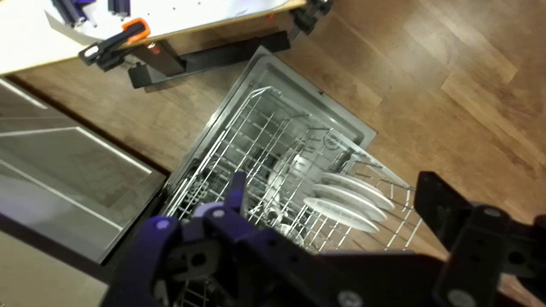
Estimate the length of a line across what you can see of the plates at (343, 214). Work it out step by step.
Actual size ~ 19.1 cm
Edge pixels: (305, 198), (378, 229)
Size in pixels = sqrt((378 - 305)**2 + (229 - 198)**2) = 79 px
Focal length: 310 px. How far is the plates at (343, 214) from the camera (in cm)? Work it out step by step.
Distance = focal length * actual size / size in pixels = 310 * 19.1 / 79 = 74.9 cm
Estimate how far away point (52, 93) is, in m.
1.272
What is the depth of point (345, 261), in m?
0.094
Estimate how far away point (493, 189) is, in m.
1.664
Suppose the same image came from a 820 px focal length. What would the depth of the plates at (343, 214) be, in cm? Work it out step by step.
Distance = focal length * actual size / size in pixels = 820 * 19.1 / 79 = 198.3 cm
